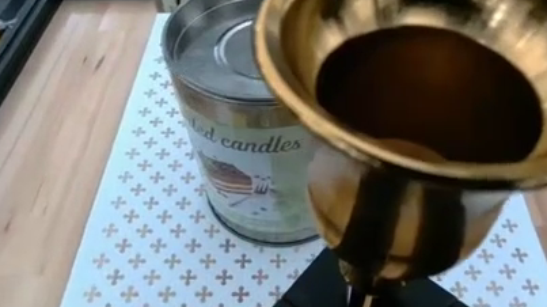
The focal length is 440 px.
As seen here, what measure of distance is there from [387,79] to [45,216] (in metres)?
0.379

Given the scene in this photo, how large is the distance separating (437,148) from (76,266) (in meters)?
0.175

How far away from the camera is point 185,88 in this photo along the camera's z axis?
15.0 cm

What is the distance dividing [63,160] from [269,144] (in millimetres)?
342

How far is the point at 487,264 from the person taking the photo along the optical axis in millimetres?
188

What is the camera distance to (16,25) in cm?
55.1

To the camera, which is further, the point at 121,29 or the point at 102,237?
the point at 121,29

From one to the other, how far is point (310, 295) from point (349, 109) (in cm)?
3.8

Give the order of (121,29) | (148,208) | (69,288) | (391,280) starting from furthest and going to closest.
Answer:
(121,29)
(148,208)
(69,288)
(391,280)

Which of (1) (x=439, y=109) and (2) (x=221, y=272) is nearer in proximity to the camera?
(1) (x=439, y=109)

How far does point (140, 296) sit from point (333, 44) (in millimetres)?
152

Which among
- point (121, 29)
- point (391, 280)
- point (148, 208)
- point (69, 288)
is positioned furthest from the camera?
point (121, 29)

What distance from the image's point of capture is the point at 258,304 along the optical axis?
0.185 m

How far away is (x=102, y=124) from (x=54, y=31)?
18.7 cm

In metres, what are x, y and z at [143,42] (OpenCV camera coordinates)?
(-0.153, -0.130, 0.553)

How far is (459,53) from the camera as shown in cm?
8.4

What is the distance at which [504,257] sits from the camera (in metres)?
0.190

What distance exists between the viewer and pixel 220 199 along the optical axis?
0.193m

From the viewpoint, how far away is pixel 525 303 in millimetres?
174

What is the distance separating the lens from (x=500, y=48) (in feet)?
0.264

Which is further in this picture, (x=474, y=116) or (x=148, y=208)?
(x=148, y=208)

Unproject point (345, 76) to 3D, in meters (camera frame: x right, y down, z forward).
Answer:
(0.014, -0.015, 0.087)

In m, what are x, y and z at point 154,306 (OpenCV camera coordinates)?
(-0.051, 0.065, 0.188)
